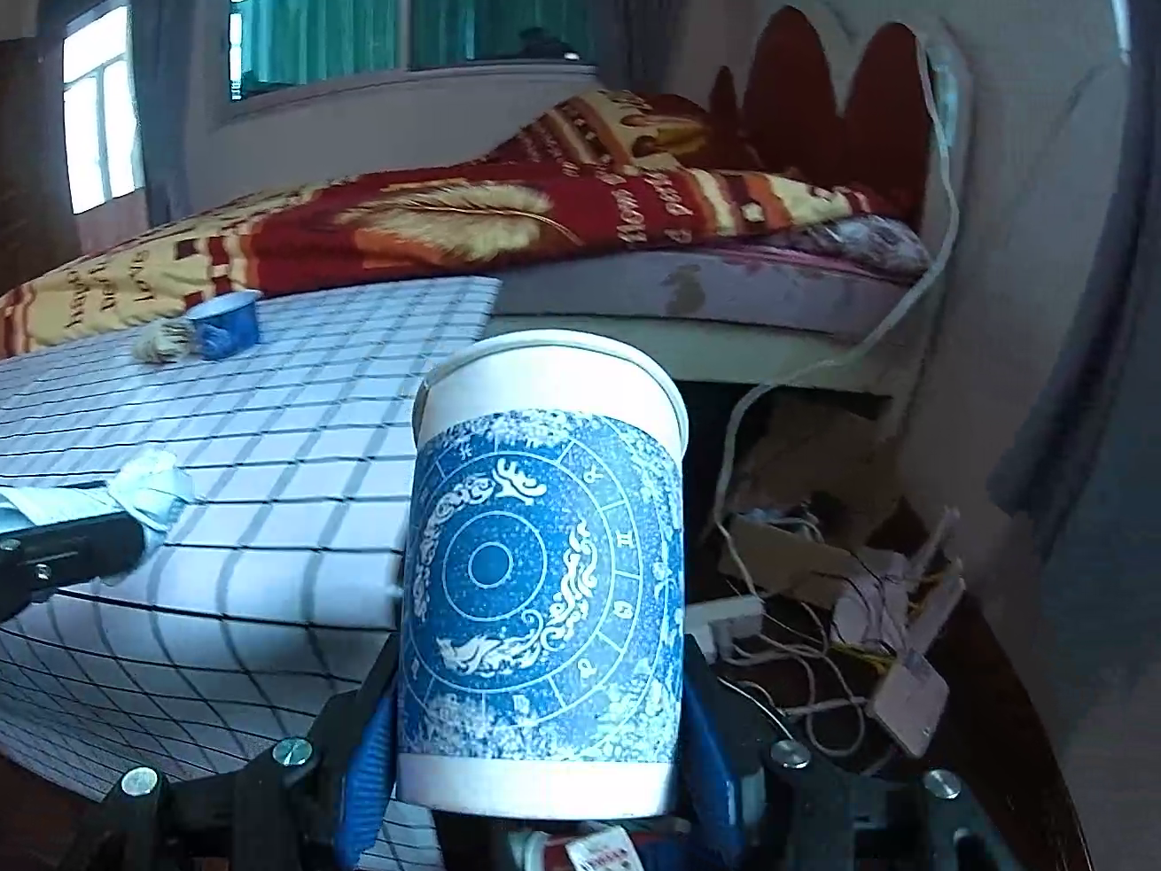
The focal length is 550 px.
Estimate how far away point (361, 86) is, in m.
1.58
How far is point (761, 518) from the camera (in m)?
0.85
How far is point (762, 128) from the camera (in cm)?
114.4
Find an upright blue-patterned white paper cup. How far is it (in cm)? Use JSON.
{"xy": [544, 587], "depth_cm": 8.3}
